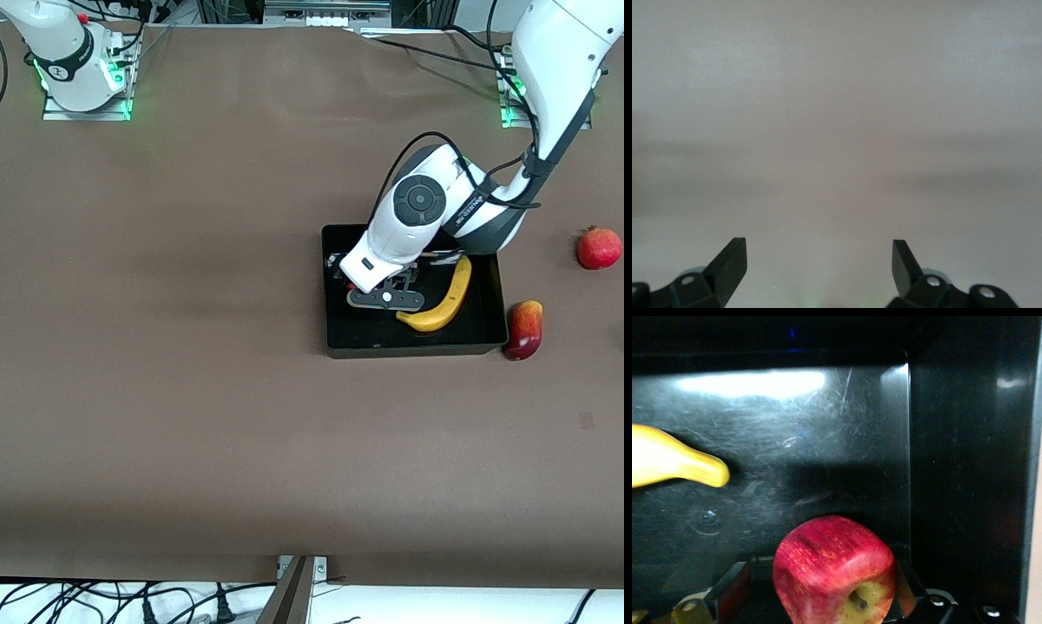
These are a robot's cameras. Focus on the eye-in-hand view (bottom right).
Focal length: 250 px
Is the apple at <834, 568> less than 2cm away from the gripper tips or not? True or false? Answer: false
